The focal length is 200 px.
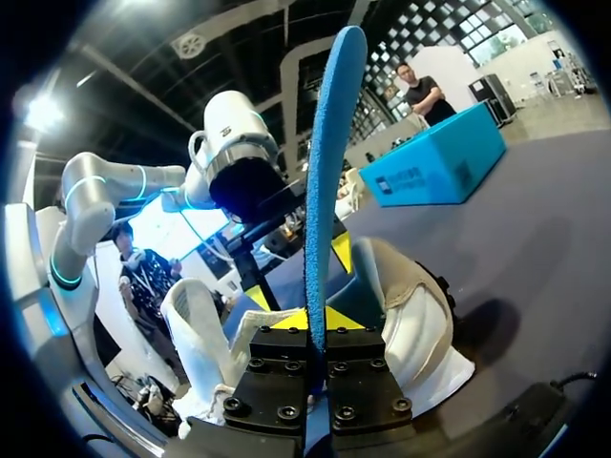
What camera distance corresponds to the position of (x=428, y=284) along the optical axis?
9.7 centimetres

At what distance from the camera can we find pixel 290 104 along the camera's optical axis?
592.1 centimetres

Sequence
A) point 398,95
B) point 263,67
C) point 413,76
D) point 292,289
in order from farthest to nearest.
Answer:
1. point 398,95
2. point 263,67
3. point 413,76
4. point 292,289

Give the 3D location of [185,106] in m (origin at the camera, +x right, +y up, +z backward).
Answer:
(-3.464, 3.337, -3.561)

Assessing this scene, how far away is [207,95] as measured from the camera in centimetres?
376.8

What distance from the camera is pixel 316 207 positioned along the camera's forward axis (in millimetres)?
72

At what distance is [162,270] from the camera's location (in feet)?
3.931

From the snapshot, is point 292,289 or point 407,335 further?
point 292,289

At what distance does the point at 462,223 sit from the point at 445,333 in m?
0.239

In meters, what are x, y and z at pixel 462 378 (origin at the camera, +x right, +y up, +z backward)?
(0.096, -0.096, -0.082)

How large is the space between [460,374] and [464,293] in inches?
3.77

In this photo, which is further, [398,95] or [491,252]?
[398,95]

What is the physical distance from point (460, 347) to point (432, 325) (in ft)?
0.237

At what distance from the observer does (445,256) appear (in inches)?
8.95

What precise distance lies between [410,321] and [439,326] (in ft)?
0.068

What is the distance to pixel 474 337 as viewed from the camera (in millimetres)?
109

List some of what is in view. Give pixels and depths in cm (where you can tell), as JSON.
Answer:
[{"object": "insole", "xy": [330, 163]}, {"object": "shoe", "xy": [412, 329], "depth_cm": 8.5}]

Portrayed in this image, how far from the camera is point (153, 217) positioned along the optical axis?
55.79 inches
